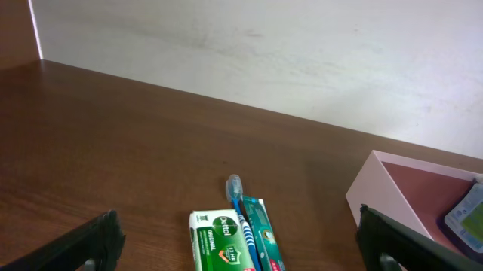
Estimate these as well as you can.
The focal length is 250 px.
the teal toothpaste tube seen at 267,248 gripper-relative location (millimeters; positive means right and down and forward) = 28, 152, 113
tool tip to the blue toothbrush seen at 234,188 (millimeters) = 238
